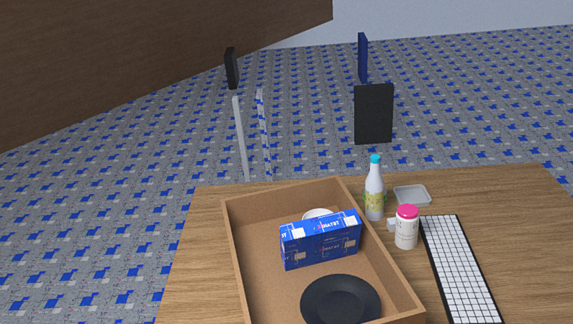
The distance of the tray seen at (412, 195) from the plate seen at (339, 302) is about 0.54 meters.
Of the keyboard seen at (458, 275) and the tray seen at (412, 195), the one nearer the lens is the keyboard.
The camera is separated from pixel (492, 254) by 1.29 meters.
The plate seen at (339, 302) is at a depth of 1.18 meters.
